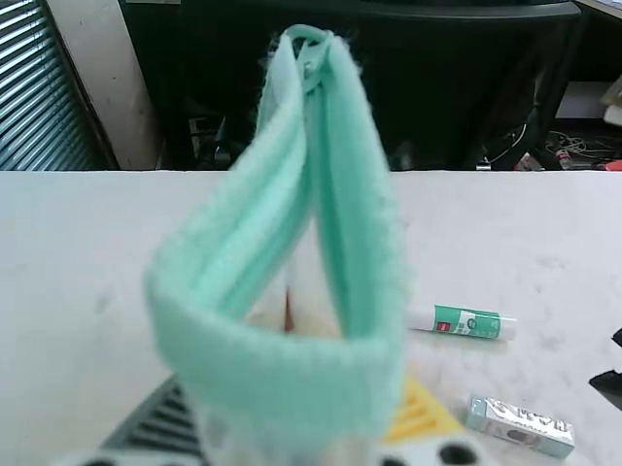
**Check the photo: how much farther is the point at [433, 82] than the point at [469, 398] in m? Roughly is fine. Digits only.**
0.22

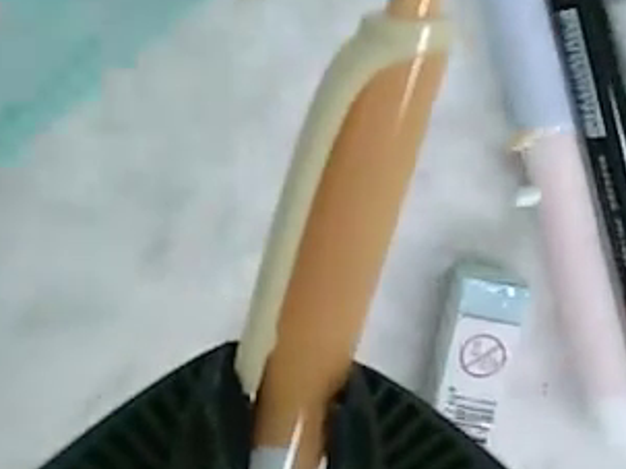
**Check the photo: how much farther is the eraser at [478, 341] than the orange pen at [343, 213] in m? Roughly is fine. Digits only.**
0.09

